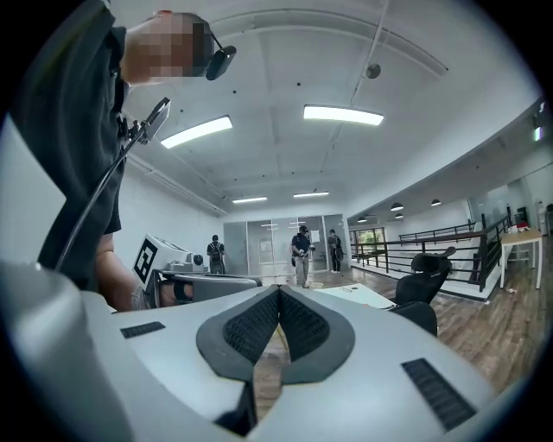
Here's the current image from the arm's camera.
viewer distance to pixel (259, 243): 522 cm.
pixel (259, 243) to pixel (352, 109) straight line: 493 cm.
closest to lens, pixel (276, 140) or pixel (349, 256): Pixel (276, 140).
pixel (270, 152) depth value: 327 cm.
closer: pixel (303, 147) or pixel (352, 109): Pixel (352, 109).
pixel (280, 203) z distance from camera: 538 cm.
